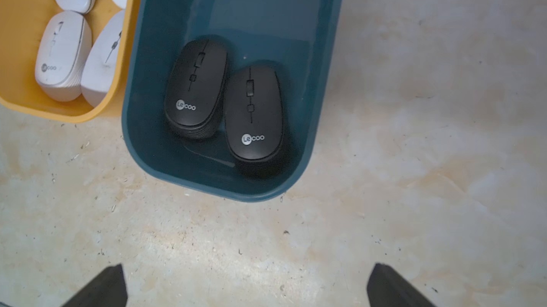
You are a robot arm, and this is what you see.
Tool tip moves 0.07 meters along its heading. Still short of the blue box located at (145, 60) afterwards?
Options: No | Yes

Yes

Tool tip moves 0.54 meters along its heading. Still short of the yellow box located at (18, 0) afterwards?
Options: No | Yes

No

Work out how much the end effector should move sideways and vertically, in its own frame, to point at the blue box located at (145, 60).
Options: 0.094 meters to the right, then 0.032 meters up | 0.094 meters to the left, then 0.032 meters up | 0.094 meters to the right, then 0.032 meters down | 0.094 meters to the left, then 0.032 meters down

0.094 meters to the left, then 0.032 meters up

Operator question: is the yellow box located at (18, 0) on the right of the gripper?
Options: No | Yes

No

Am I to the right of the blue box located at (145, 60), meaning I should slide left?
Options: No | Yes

Yes

